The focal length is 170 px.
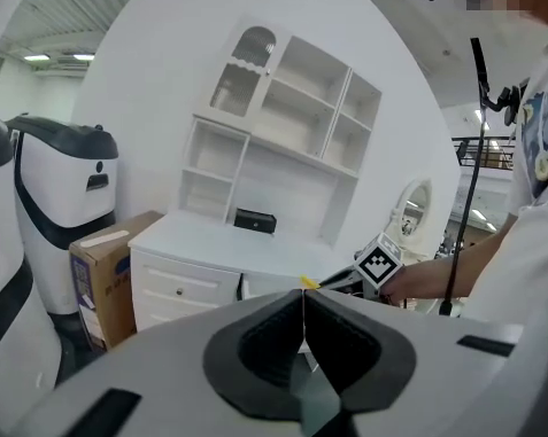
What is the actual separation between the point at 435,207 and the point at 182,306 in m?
2.43

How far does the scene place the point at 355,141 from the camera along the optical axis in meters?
1.01

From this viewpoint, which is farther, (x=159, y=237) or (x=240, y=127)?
(x=240, y=127)

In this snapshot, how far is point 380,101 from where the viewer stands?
831 millimetres

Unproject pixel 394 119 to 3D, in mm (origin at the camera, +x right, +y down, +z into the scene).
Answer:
(979, -826, 1086)

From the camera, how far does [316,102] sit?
2.684 feet

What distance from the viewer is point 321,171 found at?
111.9 cm

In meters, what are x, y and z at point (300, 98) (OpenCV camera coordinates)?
(0.127, -0.674, 0.831)

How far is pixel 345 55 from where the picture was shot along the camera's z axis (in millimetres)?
867

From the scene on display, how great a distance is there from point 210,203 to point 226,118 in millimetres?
519

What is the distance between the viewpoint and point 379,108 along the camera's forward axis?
0.84m

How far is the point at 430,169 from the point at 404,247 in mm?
887

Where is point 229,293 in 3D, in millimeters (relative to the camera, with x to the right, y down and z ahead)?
(-166, 269, 611)

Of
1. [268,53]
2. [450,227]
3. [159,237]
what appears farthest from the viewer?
[450,227]

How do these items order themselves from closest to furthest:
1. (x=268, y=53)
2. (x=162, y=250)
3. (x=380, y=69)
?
(x=162, y=250) < (x=268, y=53) < (x=380, y=69)

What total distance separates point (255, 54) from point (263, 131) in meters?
0.44

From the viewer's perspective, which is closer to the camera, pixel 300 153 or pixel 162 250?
pixel 162 250

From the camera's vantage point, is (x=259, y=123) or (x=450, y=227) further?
(x=450, y=227)

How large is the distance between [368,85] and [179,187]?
1266 millimetres

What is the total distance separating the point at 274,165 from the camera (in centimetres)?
106.1

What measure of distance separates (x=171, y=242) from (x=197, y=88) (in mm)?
882

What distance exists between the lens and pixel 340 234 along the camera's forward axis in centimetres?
105.0

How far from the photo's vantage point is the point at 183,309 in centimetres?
59.6
